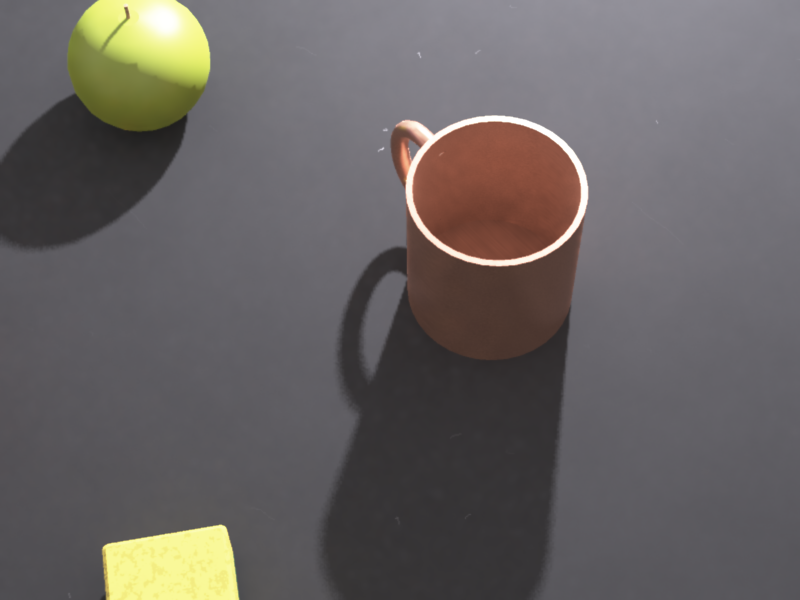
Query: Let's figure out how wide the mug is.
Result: Close to 8.8 cm.
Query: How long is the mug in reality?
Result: It measures roughly 13.0 cm.
